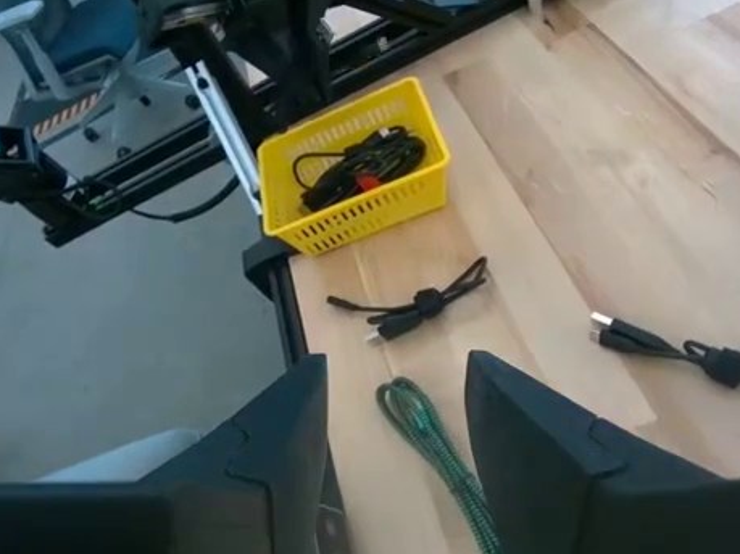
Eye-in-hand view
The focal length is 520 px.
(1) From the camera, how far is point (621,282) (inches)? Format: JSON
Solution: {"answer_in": 13.7}
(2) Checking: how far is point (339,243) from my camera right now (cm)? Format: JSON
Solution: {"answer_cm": 44.5}
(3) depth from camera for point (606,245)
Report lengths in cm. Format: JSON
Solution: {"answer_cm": 36.7}
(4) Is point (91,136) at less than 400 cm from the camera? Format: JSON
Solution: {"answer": true}
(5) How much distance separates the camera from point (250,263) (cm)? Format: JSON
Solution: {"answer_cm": 47.2}
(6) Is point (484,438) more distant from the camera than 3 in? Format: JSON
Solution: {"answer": true}
